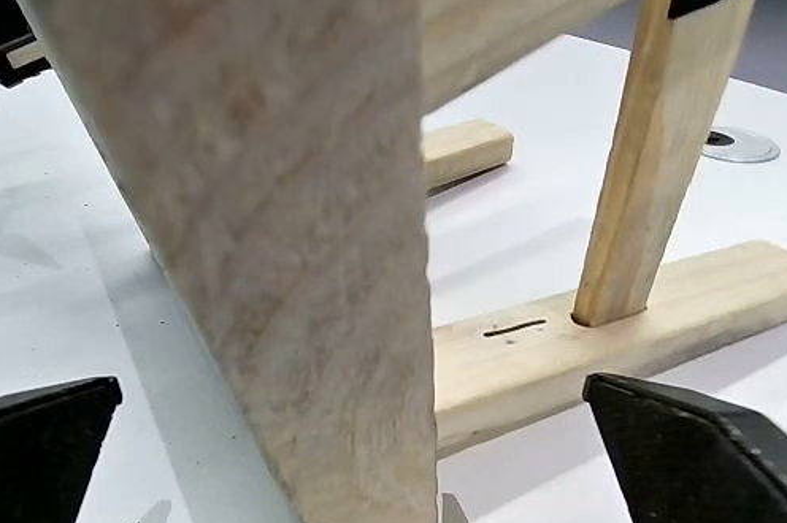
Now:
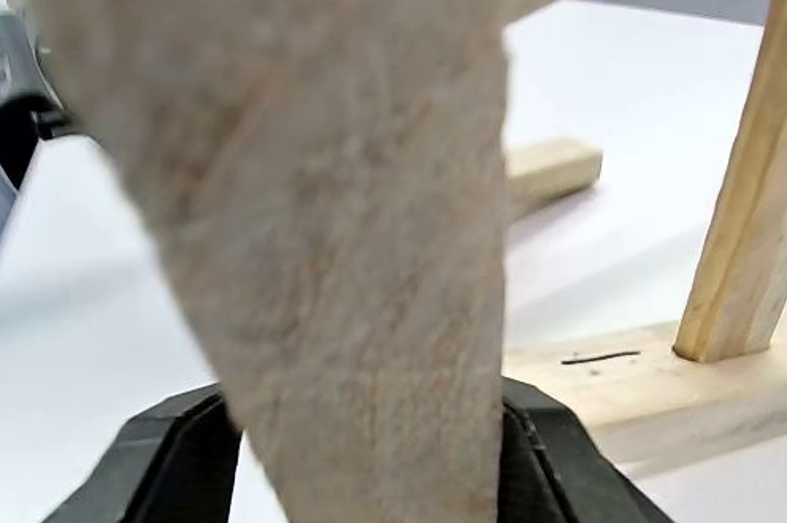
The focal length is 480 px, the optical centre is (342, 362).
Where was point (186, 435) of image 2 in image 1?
on the gripper
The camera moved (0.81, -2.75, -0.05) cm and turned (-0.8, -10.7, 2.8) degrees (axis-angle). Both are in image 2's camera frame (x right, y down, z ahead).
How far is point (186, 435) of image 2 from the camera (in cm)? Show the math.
Same point in image 1: it moves with the camera, so can't triangulate
Depth by eye ≈ 6.6 cm
